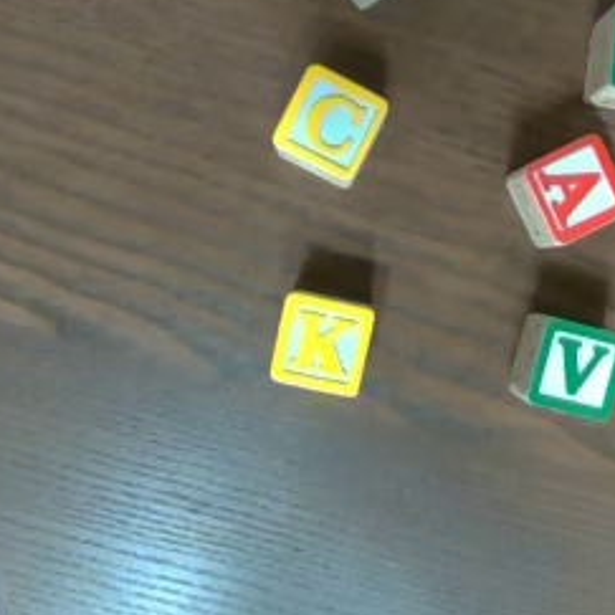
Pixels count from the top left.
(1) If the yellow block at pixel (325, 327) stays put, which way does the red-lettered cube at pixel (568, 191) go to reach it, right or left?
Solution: Left
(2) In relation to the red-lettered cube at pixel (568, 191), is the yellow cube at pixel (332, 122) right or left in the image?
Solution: Left
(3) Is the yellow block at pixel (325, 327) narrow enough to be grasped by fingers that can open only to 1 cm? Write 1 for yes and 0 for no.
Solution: 0
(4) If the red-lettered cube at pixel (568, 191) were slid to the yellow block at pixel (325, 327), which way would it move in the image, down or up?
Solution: Down
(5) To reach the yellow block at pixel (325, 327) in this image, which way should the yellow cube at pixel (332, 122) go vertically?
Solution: Down
